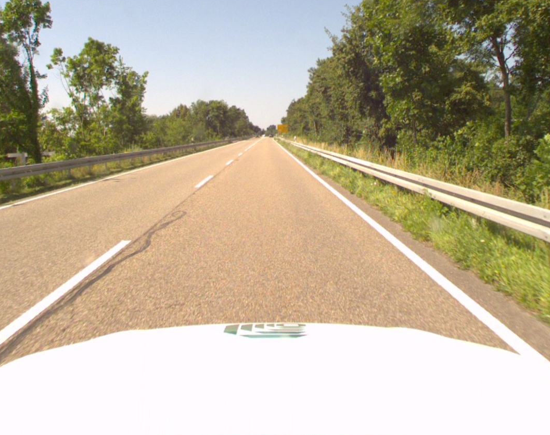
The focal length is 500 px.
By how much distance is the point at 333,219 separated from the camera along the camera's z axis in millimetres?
9164

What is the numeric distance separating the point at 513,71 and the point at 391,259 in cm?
1039

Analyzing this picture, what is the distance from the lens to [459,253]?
609 cm

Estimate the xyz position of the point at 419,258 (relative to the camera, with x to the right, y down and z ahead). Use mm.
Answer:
(1720, 452, 6290)

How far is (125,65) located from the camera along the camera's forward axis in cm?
5518

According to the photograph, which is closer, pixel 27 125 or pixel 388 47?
pixel 388 47

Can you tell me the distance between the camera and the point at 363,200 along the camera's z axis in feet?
38.0

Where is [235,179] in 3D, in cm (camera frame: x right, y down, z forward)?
(-136, -133, 1739)

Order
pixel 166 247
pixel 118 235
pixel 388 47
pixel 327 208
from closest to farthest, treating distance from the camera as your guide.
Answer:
pixel 166 247 → pixel 118 235 → pixel 327 208 → pixel 388 47

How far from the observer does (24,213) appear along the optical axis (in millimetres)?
10290

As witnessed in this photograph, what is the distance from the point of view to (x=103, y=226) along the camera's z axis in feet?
28.7

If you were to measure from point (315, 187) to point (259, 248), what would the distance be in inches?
301

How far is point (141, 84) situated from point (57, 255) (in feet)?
172

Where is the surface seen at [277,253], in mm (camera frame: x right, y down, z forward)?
(23, 432, 6669)

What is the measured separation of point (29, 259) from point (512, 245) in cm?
582

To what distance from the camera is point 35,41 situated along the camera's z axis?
32390 mm

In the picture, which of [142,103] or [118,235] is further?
[142,103]

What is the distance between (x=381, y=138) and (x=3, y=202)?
2363 cm

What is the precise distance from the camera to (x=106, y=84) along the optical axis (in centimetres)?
4551

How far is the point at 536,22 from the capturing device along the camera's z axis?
10.9 metres

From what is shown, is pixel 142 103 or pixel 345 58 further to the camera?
pixel 142 103

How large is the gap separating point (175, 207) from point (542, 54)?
10086mm

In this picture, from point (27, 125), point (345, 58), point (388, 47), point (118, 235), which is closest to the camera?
point (118, 235)
